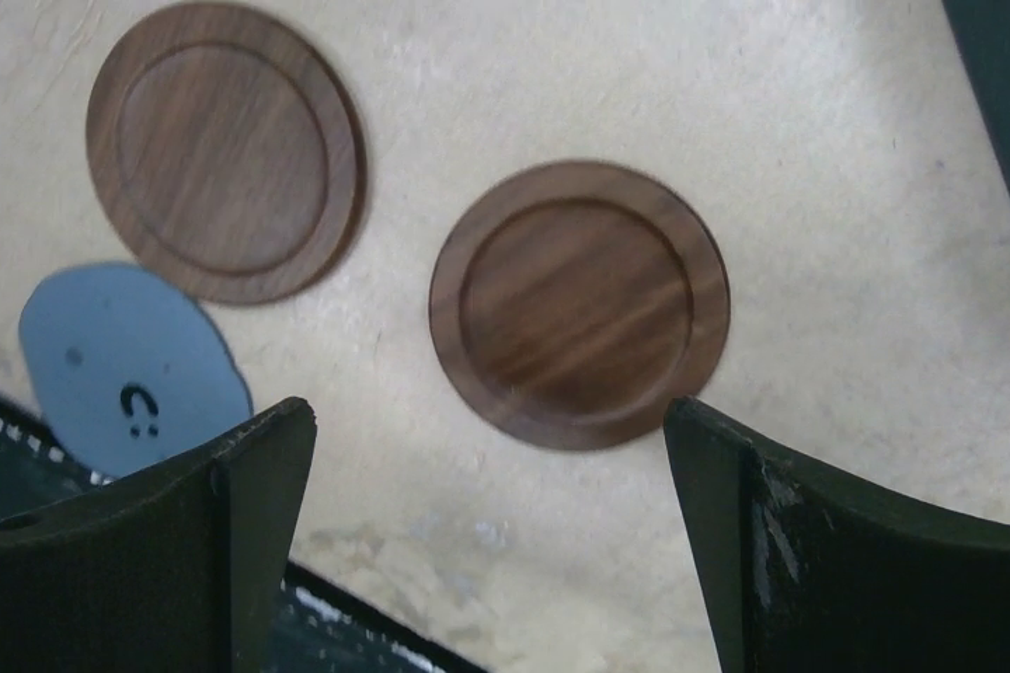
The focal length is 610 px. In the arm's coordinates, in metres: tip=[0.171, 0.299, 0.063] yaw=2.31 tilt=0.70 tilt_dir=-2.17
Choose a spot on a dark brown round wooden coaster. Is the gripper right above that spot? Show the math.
Dark brown round wooden coaster: pixel (225, 140)
Spot straight below the gripper: (517, 364)
Error right in the image ~ -0.089 m
Error up in the image ~ 0.069 m
Image right, in the arm's axes = (cos(yaw), sin(yaw)) = (cos(2.31), sin(2.31)) = (-0.674, 0.739)
Image up, in the arm's axes = (-sin(yaw), cos(yaw)) = (-0.739, -0.674)
Move = error right * image right + error up * image up = -0.089 * (-0.674, 0.739) + 0.069 * (-0.739, -0.674) = (0.009, -0.112) m
Goal = tip + move = (0.171, 0.299) + (0.009, -0.112) = (0.180, 0.187) m
Distance to move = sqrt(0.009**2 + (-0.112)**2) = 0.112 m
Lined up (within 0.02 m)? 0.112 >= 0.02, so no
